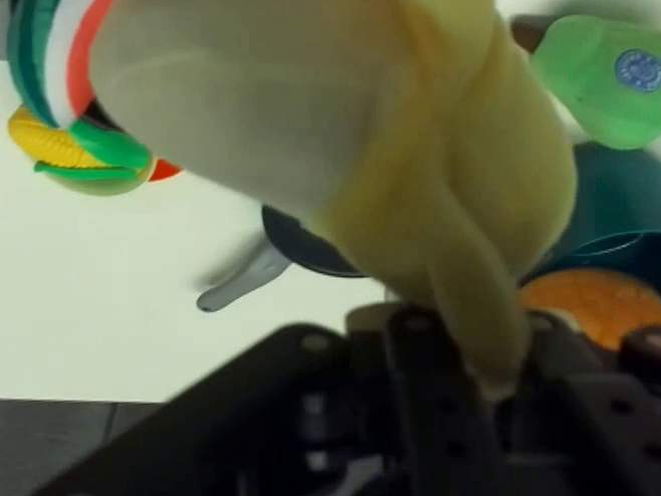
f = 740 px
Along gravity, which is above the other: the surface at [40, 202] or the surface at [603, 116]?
surface at [603, 116]
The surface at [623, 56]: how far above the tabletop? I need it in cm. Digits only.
4.3
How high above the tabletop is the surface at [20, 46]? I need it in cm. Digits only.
10.1
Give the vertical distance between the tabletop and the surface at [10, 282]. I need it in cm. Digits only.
0.0
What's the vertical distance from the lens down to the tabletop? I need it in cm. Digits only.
36.3
